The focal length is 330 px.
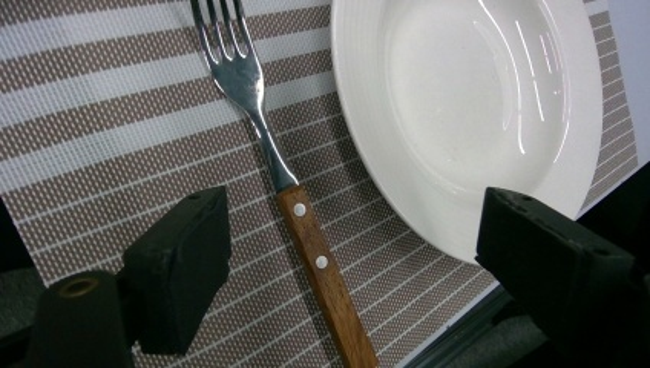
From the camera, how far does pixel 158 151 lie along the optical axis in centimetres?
13.7

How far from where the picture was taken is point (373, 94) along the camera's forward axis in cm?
15.2

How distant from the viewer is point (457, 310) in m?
0.209

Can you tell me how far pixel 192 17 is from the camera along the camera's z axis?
14.6 cm

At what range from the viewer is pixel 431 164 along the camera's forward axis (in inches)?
7.42

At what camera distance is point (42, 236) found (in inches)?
4.75

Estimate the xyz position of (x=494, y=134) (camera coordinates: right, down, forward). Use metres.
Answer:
(0.112, -0.033, 0.219)

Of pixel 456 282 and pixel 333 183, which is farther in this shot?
pixel 456 282

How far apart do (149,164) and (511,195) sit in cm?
13.1

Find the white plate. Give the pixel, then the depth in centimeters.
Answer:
(466,108), 21.0 centimeters

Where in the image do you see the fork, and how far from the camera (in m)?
(272, 161), 0.155 m

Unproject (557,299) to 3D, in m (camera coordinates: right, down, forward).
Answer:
(0.051, 0.026, 0.073)

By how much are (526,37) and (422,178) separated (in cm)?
14.2

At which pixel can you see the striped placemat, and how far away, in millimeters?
(114, 115), 131 millimeters

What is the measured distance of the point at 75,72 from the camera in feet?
0.415

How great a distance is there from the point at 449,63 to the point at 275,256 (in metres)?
0.156

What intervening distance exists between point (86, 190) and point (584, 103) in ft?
0.958

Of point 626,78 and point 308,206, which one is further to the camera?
point 626,78

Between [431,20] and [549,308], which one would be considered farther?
[431,20]

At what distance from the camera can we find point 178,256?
0.214ft
